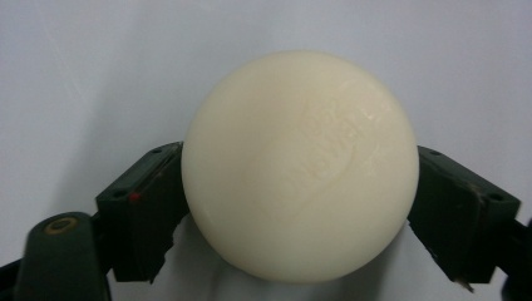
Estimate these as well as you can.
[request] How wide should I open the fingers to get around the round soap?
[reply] 57 mm
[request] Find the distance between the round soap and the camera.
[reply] 70 mm
